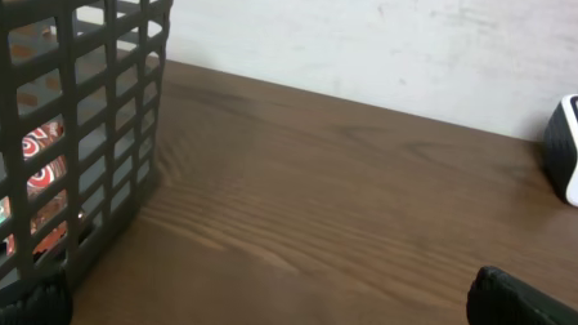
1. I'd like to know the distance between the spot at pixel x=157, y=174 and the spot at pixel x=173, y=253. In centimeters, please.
Approximately 10.5 centimeters.
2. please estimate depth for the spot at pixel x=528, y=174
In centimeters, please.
Approximately 50.8 centimeters.
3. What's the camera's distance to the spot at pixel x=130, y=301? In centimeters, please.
Approximately 28.1 centimeters.
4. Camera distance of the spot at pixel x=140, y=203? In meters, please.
Approximately 0.357 meters.
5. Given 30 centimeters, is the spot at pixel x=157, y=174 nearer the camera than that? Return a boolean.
False
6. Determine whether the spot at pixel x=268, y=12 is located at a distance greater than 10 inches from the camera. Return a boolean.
True
